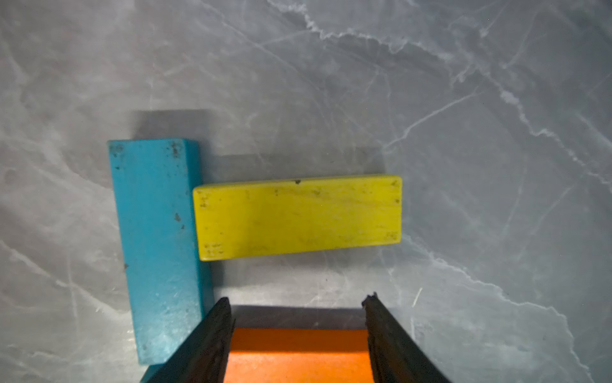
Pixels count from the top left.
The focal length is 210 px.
[INFO] side shift to align with the yellow block at [292, 216]: Left by 4 mm.
[INFO] tip-to-orange side block at [271, 355] offset: Left by 14 mm, then down by 23 mm, then back by 5 mm.
[INFO] required vertical gripper shift to the yellow block at [292, 216], wrist frame: Up by 36 mm.
